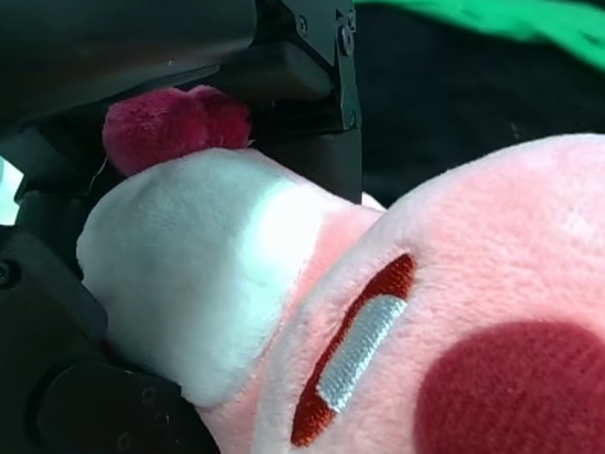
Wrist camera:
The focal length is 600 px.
A straight line from the point at (x=406, y=3) to the doll near (x=487, y=406) would be 68.7 cm long.
The distance from the camera to the point at (x=19, y=252) is 8.1 cm.
The camera's distance to the doll near (x=487, y=406) comes out to 6.9 cm.
The estimated depth of the point at (x=552, y=44) from the camera is 64.3 cm.
From the camera's viewpoint, the farther of the point at (x=20, y=403) and the point at (x=406, y=3) is the point at (x=406, y=3).
The z-distance from the camera to the point at (x=531, y=43) is 64.5 cm.
Relative to the camera, the point at (x=122, y=377) sits at a depth of 9.1 cm.
The actual distance between the point at (x=20, y=403) and the point at (x=552, y=44) is close to 67.4 cm.
